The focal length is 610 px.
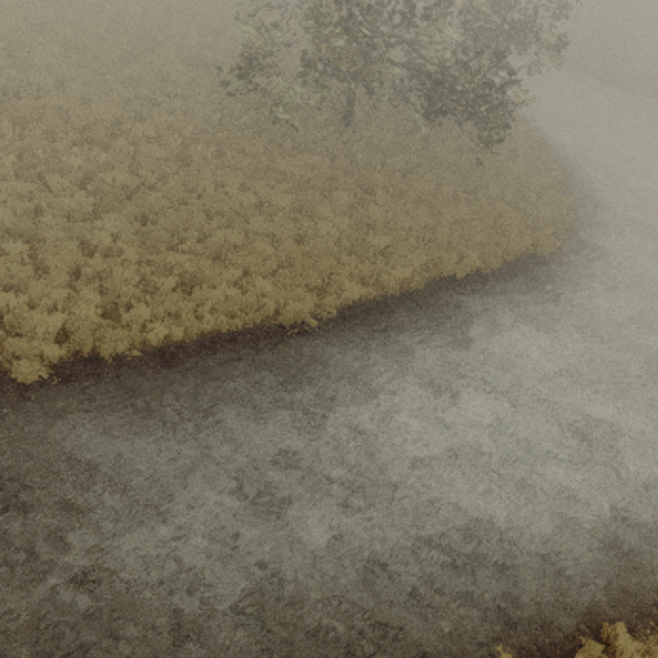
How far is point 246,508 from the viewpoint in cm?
1082

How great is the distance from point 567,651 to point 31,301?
38.6 feet

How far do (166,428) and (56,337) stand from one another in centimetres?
294

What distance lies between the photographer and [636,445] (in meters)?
14.3

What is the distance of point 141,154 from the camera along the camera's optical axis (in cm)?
1810

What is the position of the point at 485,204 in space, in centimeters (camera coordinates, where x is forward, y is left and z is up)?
(2202, -595, 471)

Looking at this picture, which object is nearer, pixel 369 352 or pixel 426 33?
pixel 369 352

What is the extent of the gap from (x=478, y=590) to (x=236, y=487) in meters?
4.50

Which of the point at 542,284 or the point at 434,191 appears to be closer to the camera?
the point at 542,284

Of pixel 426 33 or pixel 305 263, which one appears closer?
pixel 305 263

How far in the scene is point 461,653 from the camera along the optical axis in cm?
957

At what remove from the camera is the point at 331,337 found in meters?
14.6

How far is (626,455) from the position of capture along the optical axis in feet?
45.7

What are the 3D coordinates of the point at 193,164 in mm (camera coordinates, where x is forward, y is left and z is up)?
(18065, 3761, 4763)

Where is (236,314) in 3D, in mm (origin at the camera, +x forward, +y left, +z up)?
(14166, 1951, 360)

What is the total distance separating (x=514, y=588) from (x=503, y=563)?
18.8 inches

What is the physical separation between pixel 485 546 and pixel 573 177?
22478 millimetres

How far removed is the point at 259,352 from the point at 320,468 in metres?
3.11

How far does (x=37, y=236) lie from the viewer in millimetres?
14667

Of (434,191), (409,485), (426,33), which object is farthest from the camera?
(434,191)

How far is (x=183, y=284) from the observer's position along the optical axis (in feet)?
48.4

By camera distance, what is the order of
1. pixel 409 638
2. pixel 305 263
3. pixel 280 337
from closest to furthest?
1. pixel 409 638
2. pixel 280 337
3. pixel 305 263
